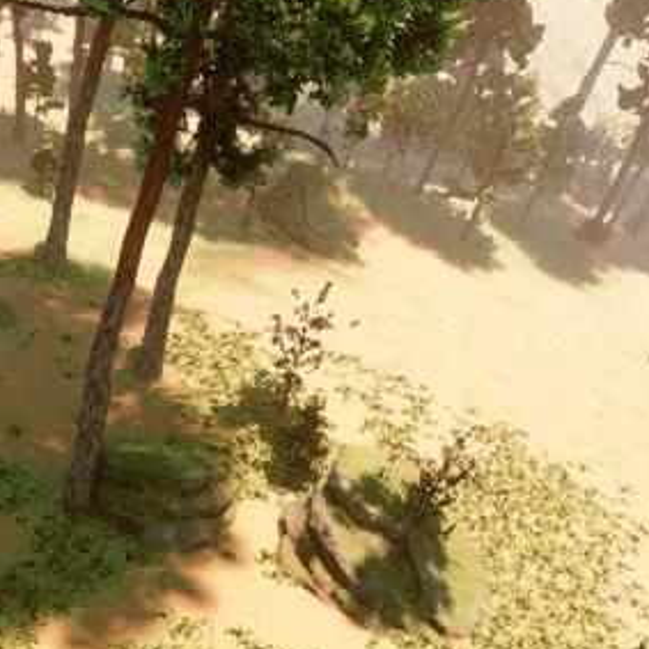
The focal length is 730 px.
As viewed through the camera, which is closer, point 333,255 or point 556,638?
point 556,638

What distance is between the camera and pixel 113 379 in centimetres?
3079

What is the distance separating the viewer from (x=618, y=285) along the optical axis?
72429mm

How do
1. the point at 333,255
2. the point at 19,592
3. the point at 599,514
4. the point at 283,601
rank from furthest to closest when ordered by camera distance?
the point at 333,255, the point at 599,514, the point at 283,601, the point at 19,592

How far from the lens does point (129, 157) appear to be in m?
59.6

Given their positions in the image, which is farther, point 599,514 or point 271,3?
point 599,514

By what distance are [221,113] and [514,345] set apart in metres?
36.4

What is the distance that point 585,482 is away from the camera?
35.9 m

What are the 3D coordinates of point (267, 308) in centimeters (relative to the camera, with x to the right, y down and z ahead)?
(-337, -66, 4277)

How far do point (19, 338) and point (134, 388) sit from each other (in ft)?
17.3

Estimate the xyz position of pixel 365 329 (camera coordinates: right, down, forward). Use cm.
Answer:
(240, 56, 4474)

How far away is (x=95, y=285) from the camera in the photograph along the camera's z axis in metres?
38.0

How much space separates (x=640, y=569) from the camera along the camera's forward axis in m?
30.2

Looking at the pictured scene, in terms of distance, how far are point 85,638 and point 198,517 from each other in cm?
580

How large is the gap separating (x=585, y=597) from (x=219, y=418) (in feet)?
53.2

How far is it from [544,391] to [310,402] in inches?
899

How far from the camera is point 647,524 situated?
33.6m

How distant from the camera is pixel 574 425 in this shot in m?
41.7

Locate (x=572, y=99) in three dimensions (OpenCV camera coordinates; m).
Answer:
(21.78, -19.20, 70.40)

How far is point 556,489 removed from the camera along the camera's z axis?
34267 millimetres

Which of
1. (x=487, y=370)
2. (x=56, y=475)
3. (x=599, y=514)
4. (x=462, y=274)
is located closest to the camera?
(x=56, y=475)

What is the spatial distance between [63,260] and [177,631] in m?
23.2

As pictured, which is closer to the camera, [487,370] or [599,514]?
[599,514]
